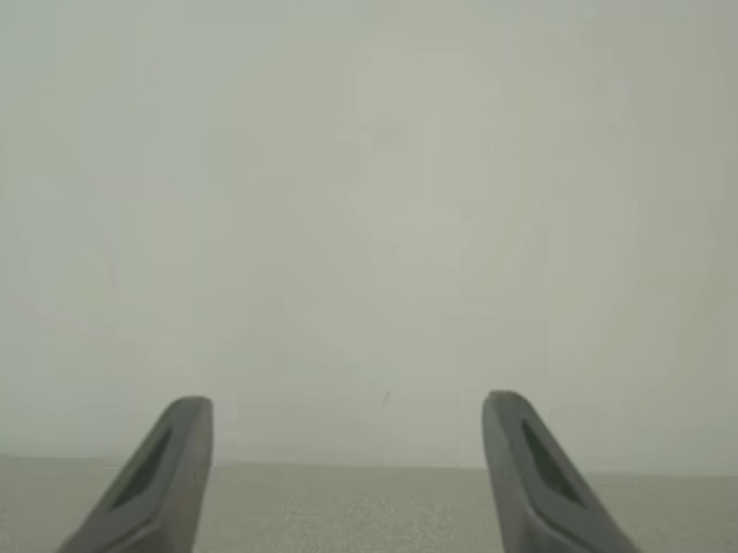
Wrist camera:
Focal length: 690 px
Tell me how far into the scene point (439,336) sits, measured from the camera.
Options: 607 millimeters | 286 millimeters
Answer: 607 millimeters
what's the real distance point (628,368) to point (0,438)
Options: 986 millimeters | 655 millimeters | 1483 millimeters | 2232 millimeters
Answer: 655 millimeters
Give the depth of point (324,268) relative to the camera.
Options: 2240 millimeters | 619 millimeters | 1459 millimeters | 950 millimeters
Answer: 619 millimeters
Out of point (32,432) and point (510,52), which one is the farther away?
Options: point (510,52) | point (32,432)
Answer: point (32,432)
